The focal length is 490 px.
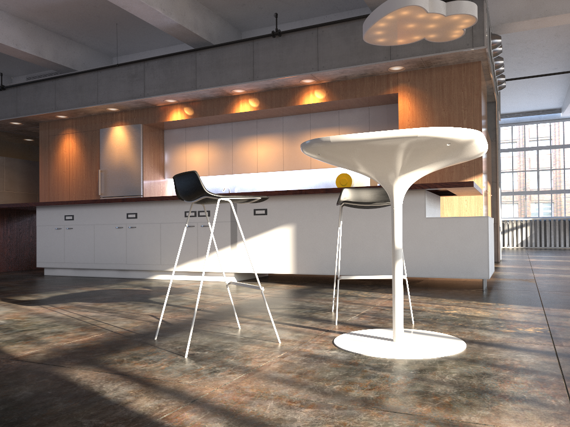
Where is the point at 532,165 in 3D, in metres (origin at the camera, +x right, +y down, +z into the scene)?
(6.67, -1.74, 14.53)

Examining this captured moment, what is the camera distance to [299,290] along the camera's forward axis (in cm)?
453

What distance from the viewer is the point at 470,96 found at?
6.38 m

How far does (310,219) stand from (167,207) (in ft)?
5.93

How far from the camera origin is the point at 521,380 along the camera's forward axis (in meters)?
1.76

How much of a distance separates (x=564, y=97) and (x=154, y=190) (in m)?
10.6

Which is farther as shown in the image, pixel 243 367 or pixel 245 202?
pixel 245 202

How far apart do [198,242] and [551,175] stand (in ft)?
40.1

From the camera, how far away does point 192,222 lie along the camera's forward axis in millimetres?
5551

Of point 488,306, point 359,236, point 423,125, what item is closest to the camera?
point 488,306

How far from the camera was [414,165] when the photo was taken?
2.20 meters

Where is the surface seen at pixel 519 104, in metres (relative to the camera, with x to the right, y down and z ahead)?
(5.83, -3.28, 13.47)

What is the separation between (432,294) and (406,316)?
3.77ft

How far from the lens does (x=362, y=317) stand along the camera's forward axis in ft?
10.1

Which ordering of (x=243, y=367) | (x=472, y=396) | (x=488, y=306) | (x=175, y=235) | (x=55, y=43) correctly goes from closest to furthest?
1. (x=472, y=396)
2. (x=243, y=367)
3. (x=488, y=306)
4. (x=175, y=235)
5. (x=55, y=43)

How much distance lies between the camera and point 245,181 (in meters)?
8.61

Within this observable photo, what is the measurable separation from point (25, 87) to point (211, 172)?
384 centimetres

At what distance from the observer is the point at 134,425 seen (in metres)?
1.39

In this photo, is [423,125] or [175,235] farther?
[423,125]

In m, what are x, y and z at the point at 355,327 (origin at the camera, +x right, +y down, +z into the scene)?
(0.28, 0.58, 2.75)

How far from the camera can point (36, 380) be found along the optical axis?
1819 millimetres

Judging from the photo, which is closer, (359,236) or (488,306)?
(488,306)

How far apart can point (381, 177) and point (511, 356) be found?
0.96 meters
